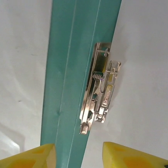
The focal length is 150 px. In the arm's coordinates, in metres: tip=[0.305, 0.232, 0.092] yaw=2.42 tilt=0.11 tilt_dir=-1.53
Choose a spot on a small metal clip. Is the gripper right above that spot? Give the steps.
Small metal clip: pixel (100, 89)
Going straight down, the gripper lands at: (84, 100)
Error right in the picture ≈ 0.018 m
Error up in the picture ≈ 0.013 m
Picture right, in the arm's axes = (cos(yaw), sin(yaw)) = (cos(2.42), sin(2.42)) = (-0.751, 0.661)
Picture up, in the arm's axes = (-sin(yaw), cos(yaw)) = (-0.661, -0.751)
Move = error right × picture right + error up × picture up = 0.018 × (-0.751, 0.661) + 0.013 × (-0.661, -0.751) = (-0.022, 0.002) m
Target = tip + move = (0.305, 0.232) + (-0.022, 0.002) = (0.283, 0.234) m
Length of the move = √((-0.022)² + 0.002²) = 0.022 m
Lined up (within 0.02 m)? 0.022 ≥ 0.02, so no
